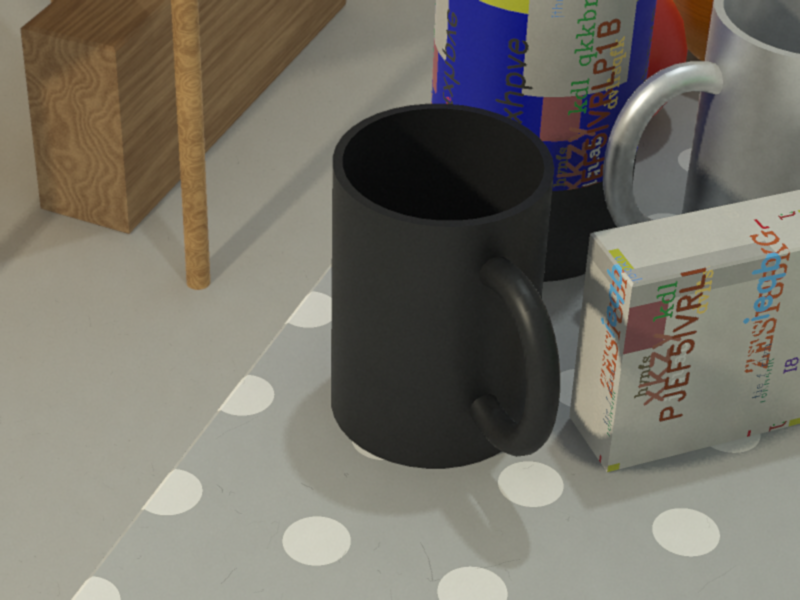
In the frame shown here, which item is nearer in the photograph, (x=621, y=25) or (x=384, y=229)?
(x=384, y=229)

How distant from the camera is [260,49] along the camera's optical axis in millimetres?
2399

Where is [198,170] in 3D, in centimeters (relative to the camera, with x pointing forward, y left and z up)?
(200.7, 22.2, 14.3)

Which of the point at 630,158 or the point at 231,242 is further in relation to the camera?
the point at 231,242

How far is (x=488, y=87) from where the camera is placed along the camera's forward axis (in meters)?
0.62

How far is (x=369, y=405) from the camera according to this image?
57.4cm

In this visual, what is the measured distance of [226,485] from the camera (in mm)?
573

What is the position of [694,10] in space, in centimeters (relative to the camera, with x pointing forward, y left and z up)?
(74.8, -12.1, 11.9)

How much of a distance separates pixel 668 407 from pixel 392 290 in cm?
9.9

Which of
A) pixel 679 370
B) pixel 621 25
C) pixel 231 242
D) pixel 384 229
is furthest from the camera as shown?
pixel 231 242

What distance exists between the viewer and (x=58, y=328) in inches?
80.43

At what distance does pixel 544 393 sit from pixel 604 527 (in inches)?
2.46

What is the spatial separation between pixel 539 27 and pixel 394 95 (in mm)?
1868

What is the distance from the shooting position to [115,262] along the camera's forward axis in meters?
2.14

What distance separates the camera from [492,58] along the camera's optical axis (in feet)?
2.00

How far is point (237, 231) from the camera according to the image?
86.56 inches

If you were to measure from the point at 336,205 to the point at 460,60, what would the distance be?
99mm
